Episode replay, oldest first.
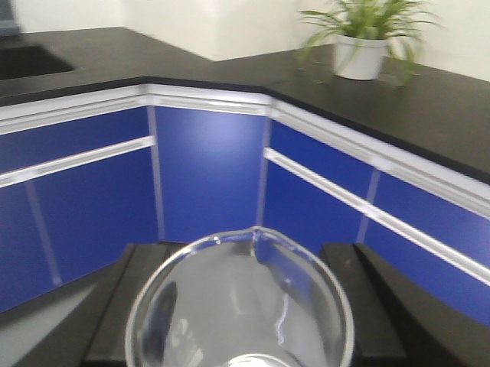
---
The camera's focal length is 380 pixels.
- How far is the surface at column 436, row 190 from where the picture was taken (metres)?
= 0.840
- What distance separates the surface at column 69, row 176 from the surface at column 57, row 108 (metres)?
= 0.203
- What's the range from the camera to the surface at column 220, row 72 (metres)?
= 1.193
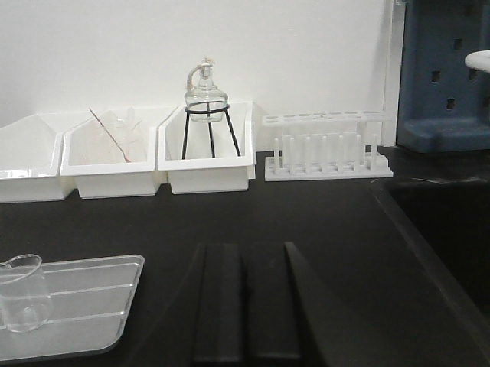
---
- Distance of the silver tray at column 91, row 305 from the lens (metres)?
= 0.391
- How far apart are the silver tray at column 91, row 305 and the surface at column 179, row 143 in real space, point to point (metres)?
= 0.360
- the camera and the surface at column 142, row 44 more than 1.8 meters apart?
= No.
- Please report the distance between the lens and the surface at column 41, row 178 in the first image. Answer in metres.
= 1.047
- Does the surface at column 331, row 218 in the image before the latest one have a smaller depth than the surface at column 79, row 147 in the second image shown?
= No.
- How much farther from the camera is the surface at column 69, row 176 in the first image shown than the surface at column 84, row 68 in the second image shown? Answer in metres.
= 0.308
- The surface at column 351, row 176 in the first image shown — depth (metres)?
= 0.994
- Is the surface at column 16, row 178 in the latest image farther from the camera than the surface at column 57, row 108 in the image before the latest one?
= No.
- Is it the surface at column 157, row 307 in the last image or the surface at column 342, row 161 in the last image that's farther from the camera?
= surface at column 342, row 161 in the last image
